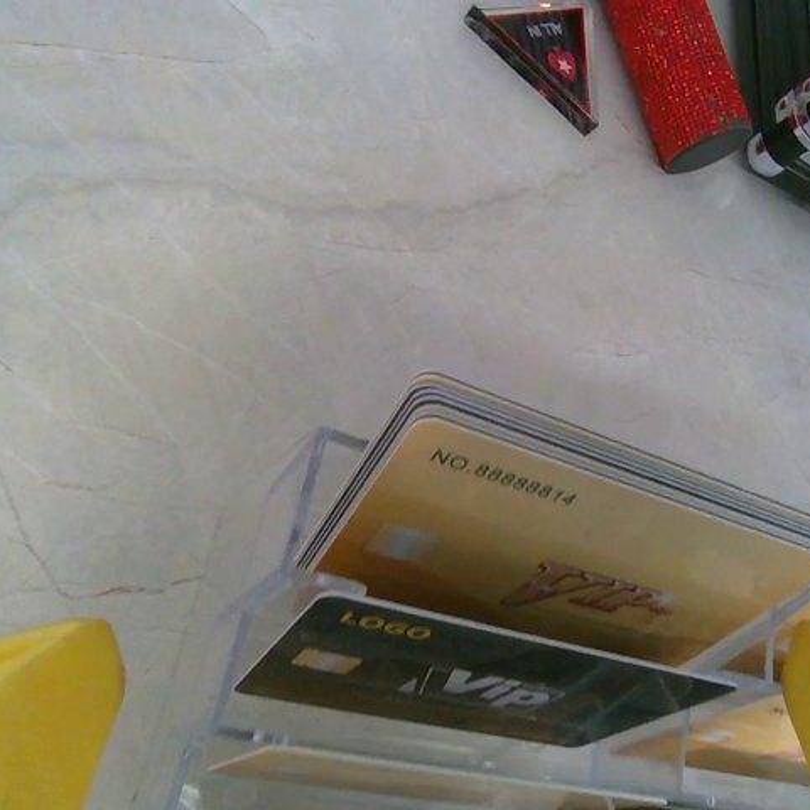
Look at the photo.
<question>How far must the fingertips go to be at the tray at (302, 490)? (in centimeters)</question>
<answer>Approximately 11.2 centimetres.</answer>
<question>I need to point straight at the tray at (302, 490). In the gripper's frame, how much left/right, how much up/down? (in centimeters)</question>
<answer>4.3 centimetres to the left, 3.6 centimetres down.</answer>
